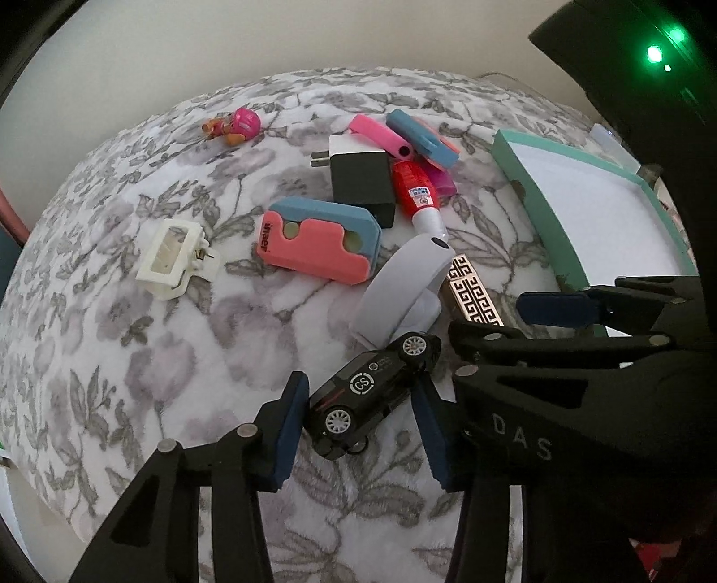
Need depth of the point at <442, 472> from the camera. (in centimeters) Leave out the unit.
6.5
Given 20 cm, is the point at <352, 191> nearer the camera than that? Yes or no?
Yes.
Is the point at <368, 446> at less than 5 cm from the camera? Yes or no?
No.
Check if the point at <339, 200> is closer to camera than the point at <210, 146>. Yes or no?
Yes.
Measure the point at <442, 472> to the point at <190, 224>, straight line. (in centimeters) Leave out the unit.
19.7
